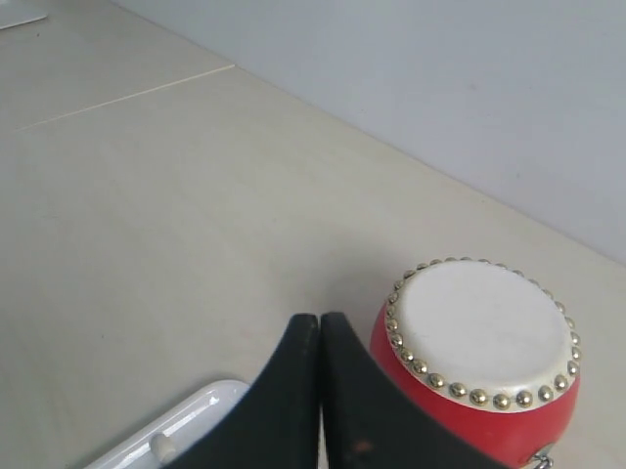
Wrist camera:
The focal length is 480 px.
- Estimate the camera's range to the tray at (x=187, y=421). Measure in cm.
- The camera is 37.2 centimetres from the tray at (x=187, y=421).
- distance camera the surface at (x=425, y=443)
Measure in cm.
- It's about 6.6 centimetres away.
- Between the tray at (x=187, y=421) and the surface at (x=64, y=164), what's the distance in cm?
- The distance is about 45.0 centimetres.
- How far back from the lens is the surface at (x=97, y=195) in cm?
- Around 61.3 centimetres.
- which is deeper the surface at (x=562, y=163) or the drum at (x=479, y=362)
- the surface at (x=562, y=163)
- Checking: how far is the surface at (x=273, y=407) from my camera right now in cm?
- Its depth is about 7.7 centimetres.
